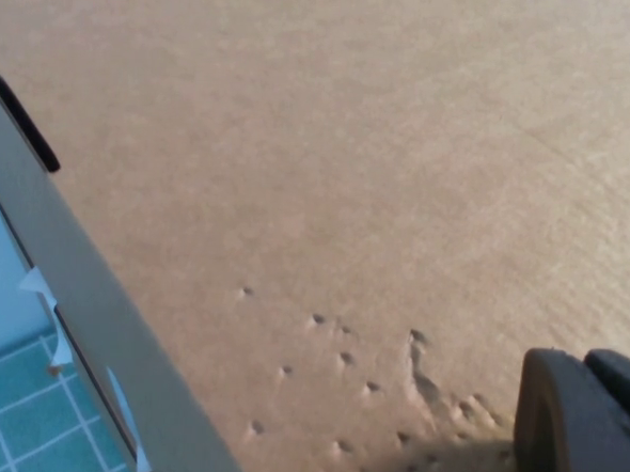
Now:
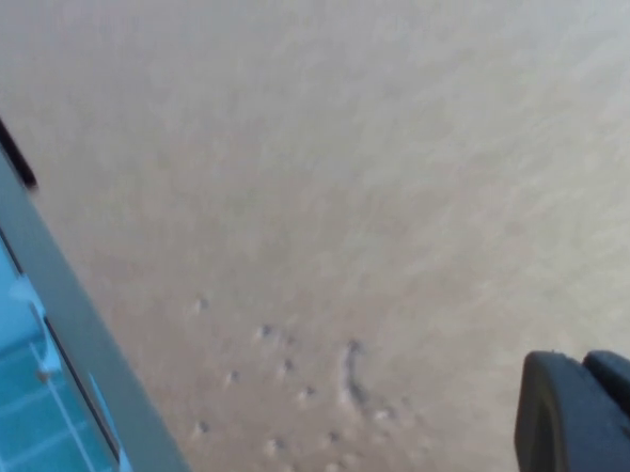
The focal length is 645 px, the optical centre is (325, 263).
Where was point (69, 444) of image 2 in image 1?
[80, 439]
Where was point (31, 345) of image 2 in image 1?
[41, 339]
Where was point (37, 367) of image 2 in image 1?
[48, 361]
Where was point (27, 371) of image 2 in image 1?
[36, 365]
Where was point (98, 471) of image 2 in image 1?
[111, 467]
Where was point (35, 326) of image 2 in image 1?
[46, 318]
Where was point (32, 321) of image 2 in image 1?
[42, 314]
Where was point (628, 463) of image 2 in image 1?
on the gripper
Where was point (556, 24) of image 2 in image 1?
out of view
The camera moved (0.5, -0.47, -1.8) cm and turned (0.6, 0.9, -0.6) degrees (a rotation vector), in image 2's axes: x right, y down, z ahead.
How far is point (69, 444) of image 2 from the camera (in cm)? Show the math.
Match in image 1: (80, 439)
Lens distortion: small
Corrected for the turn = (80, 439) rotated by (-0.6, -0.9, 0.6) degrees = (66, 445)
Disparity in x = 66 − 69 = -3 px, too small to triangulate
Estimated depth ≈ 44.2 cm
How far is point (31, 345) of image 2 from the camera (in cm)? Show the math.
Match in image 1: (41, 339)
Lens distortion: small
Corrected for the turn = (41, 339) rotated by (-0.6, -0.9, 0.6) degrees = (28, 343)
Disparity in x = 28 − 31 = -3 px, too small to triangulate
Estimated depth ≈ 49.1 cm
